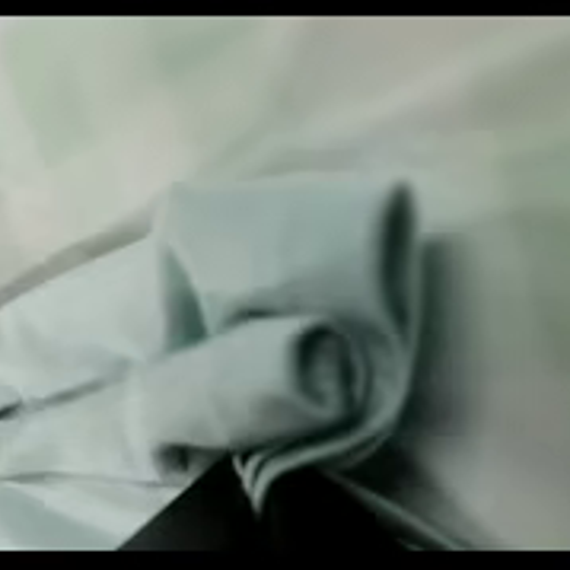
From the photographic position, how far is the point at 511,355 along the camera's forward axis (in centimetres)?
15.6

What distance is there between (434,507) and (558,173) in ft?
0.302

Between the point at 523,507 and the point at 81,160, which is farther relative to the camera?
the point at 81,160

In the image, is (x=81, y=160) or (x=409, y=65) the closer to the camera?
(x=409, y=65)

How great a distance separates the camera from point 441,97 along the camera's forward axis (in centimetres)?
14.4

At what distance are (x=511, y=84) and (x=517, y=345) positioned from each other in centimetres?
5.4

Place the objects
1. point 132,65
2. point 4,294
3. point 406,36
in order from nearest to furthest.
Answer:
point 406,36, point 132,65, point 4,294

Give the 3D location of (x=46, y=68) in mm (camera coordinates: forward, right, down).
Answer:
(227, -74, -67)

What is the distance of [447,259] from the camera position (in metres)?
0.159

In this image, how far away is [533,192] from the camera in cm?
13.5

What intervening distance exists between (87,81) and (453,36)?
122 millimetres

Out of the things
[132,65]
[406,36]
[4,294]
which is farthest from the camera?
[4,294]

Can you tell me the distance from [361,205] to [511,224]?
3.5 cm

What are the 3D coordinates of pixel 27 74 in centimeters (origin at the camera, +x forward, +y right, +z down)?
(23.7, -8.4, -6.8)

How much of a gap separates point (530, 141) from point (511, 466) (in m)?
0.075

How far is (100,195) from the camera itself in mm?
234

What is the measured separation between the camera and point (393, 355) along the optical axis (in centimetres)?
17.2

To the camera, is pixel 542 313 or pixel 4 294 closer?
pixel 542 313

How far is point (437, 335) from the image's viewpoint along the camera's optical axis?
0.549 ft

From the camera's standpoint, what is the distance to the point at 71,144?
23.3cm

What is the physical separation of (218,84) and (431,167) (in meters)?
0.061

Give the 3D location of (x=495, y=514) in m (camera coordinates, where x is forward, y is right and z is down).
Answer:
(0.172, 0.050, 0.054)

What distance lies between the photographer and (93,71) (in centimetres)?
21.2
